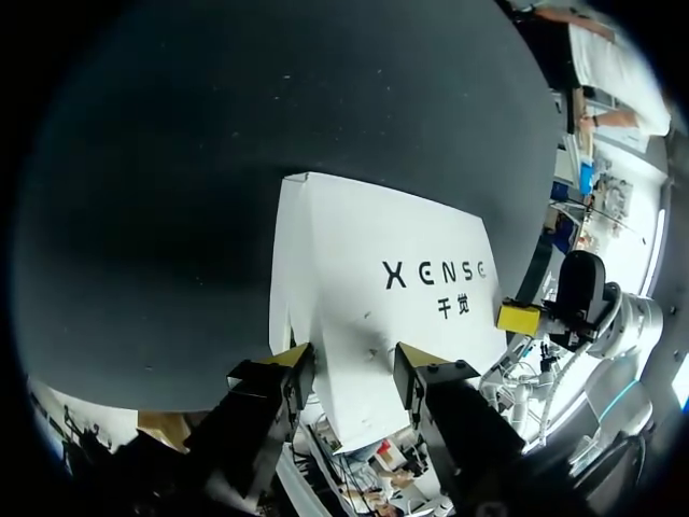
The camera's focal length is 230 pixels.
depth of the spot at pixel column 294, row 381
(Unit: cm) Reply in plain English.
The camera sees the spot at pixel column 294, row 381 at a depth of 8.3 cm.
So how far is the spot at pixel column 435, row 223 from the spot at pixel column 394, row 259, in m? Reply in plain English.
Taking depth into account, the spot at pixel column 435, row 223 and the spot at pixel column 394, row 259 are 0.058 m apart.
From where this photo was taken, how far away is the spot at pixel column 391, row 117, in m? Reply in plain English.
Looking through the camera, the spot at pixel column 391, row 117 is about 0.154 m away.
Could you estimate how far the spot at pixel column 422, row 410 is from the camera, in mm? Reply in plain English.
The range from the camera to the spot at pixel column 422, row 410 is 66 mm.
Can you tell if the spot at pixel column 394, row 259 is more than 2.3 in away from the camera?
yes
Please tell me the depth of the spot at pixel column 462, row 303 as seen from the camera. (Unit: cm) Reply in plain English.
In camera coordinates, the spot at pixel column 462, row 303 has a depth of 16.3 cm.
